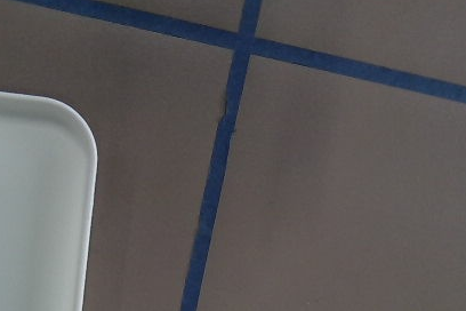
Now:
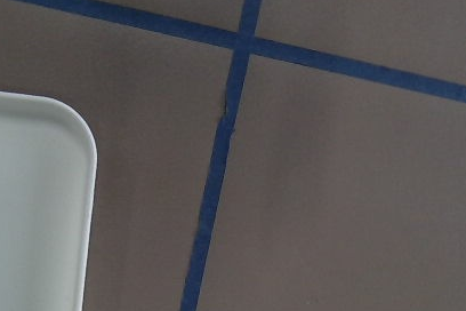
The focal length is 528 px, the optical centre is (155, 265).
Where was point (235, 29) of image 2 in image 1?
[236, 29]
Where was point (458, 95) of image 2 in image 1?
[458, 96]
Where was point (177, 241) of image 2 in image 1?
[177, 242]
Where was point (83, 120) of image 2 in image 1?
[84, 120]
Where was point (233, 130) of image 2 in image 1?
[233, 131]
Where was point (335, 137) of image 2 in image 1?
[335, 138]
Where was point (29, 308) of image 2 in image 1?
[29, 308]
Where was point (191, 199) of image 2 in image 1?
[191, 200]
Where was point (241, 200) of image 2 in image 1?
[241, 201]
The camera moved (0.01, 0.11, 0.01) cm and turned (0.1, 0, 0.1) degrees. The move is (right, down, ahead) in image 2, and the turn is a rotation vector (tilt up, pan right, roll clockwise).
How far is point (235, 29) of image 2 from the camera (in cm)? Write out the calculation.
Match in image 1: (236, 29)
Lens distortion: small
Without the rotation = (236, 29) rotated by (-0.1, 0, -0.1) degrees = (236, 30)
Disparity in x = 236 − 235 = 1 px, too small to triangulate
Depth ≈ 31.6 cm
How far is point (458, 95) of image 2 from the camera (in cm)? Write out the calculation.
Match in image 1: (458, 96)
Lens distortion: small
Without the rotation = (458, 96) rotated by (-0.1, 0, -0.1) degrees = (458, 96)
Disparity in y = 96 − 95 = 1 px, too small to triangulate
Depth ≈ 32.9 cm
